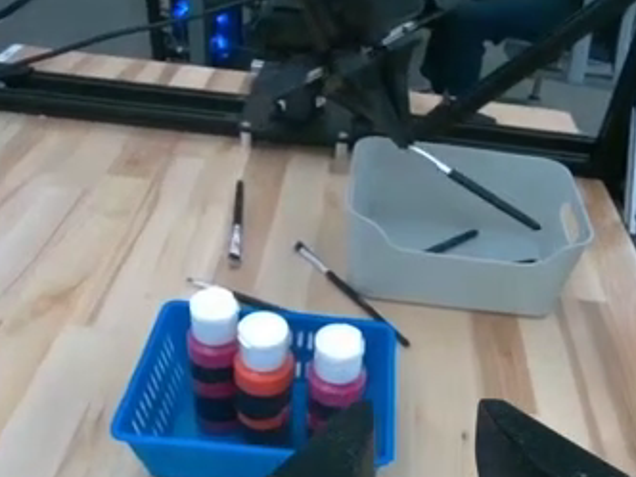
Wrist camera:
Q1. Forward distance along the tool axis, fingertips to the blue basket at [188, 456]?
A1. In the pointing direction, the distance still to close between the jaws and the blue basket at [188, 456] is 197 millimeters.

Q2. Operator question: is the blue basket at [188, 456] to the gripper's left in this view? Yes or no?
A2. yes

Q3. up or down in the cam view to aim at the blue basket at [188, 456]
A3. In the camera picture, the vertical way to aim at the blue basket at [188, 456] is down.

